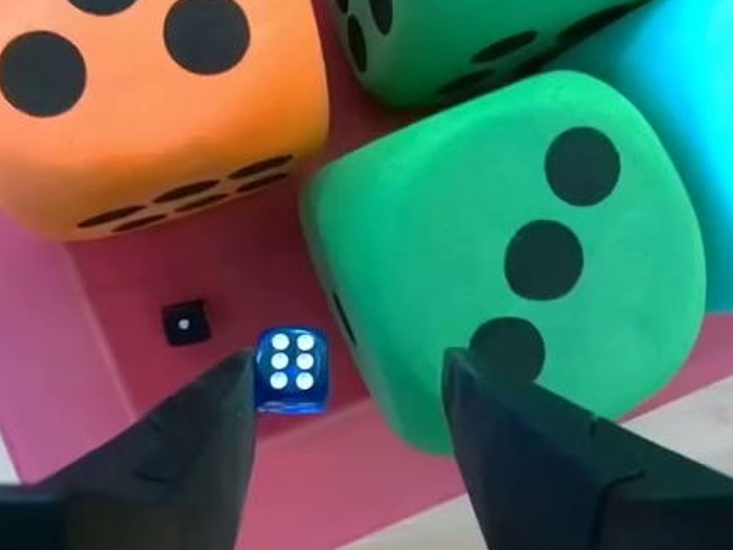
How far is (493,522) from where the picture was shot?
88 mm

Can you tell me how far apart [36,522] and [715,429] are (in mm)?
253

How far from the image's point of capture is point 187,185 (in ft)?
0.40

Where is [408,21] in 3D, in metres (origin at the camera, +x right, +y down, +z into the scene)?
(0.010, -0.061, 0.133)

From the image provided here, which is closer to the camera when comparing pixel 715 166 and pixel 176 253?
pixel 715 166

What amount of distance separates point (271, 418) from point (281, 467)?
1.8 cm

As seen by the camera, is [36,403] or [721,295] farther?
[36,403]

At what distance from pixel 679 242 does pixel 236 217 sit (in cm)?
12.8

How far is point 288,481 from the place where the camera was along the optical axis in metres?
0.20

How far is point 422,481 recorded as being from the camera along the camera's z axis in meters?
0.20

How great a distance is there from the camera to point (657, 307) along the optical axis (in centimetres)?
12.7

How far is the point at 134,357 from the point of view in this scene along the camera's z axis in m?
0.18

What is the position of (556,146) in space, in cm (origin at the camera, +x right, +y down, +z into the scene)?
(4.0, -2.7, 12.1)

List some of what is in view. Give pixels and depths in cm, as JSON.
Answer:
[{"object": "tiny black die", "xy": [183, 324], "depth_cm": 18.0}, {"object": "tiny blue die", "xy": [292, 368], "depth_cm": 10.9}, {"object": "pink tray", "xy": [105, 344], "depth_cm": 17.9}]

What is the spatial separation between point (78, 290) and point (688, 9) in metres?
0.19

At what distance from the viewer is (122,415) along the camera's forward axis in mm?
182

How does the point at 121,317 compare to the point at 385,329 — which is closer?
the point at 385,329

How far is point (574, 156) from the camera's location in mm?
122
